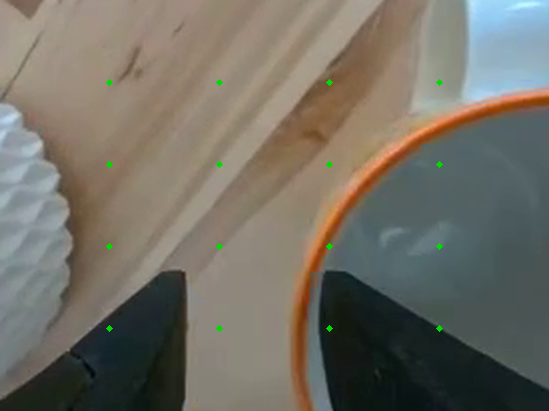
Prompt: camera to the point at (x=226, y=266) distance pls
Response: 22.2 cm.

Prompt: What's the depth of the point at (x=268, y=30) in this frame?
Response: 20.6 cm.

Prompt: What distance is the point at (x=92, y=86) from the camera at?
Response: 21.3 cm.

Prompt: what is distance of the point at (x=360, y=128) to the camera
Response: 21.0 cm.

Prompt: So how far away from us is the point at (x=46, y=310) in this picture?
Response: 20.4 cm.

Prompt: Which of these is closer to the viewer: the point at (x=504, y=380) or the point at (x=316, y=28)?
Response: The point at (x=504, y=380).

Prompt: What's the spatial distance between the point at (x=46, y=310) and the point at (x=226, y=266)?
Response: 6.1 cm.

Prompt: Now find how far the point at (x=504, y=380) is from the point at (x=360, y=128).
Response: 14.5 cm.

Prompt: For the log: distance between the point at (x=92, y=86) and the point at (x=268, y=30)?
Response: 6.2 cm.

